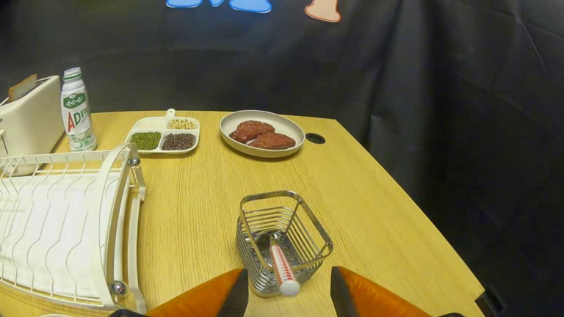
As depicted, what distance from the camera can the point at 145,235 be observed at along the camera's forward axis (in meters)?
0.285

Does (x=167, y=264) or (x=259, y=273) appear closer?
(x=259, y=273)

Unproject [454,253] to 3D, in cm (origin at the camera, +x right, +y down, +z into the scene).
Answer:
(32.2, 19.6, 32.8)

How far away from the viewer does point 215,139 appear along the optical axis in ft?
1.762

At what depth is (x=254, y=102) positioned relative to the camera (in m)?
0.878

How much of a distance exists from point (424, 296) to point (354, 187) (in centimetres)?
28.4

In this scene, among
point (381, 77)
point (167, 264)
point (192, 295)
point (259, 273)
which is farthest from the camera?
point (381, 77)

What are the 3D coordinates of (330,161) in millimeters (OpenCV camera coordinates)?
(113, 8, 557)

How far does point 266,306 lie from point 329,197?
0.261 metres

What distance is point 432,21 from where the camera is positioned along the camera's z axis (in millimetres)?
710

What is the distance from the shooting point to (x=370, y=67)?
95.9 centimetres

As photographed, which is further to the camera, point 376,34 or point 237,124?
point 376,34

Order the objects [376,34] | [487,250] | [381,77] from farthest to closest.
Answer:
[381,77] > [376,34] > [487,250]

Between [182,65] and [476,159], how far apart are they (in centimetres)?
108.3

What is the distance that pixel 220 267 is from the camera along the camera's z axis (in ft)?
0.882

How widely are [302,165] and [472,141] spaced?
66.7 centimetres

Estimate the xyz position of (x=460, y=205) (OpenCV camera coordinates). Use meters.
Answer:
(0.685, 0.191, 0.724)

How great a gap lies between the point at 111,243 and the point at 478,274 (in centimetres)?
107.3

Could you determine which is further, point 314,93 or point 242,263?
point 314,93

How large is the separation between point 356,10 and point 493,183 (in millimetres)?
919

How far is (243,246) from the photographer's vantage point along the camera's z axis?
0.278m

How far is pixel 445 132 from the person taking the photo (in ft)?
2.601

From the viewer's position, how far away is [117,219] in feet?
0.702
